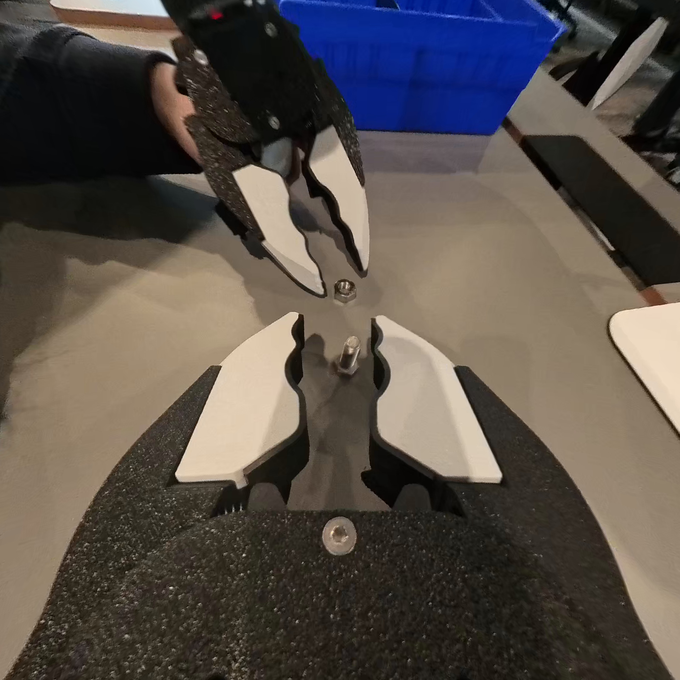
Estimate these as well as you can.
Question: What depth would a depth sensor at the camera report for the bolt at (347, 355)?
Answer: Roughly 17.8 cm.

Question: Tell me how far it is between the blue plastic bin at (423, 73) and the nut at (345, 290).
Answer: Roughly 26.1 cm.

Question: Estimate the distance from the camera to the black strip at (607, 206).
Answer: Roughly 32.8 cm.

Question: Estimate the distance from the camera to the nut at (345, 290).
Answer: Roughly 23.0 cm.

